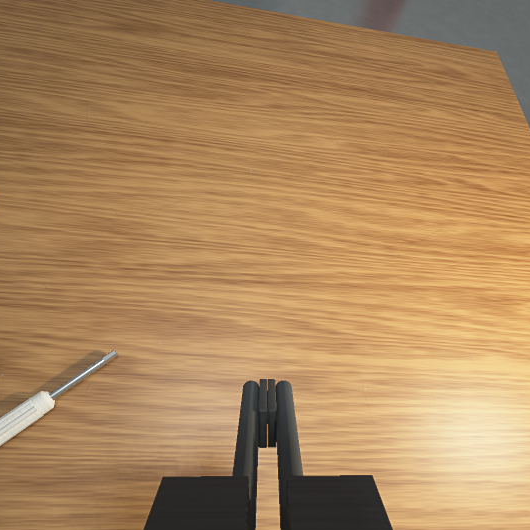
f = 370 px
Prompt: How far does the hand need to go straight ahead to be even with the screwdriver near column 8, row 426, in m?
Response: 0.125

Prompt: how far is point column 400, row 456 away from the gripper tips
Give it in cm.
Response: 24.2

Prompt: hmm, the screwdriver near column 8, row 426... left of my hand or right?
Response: left

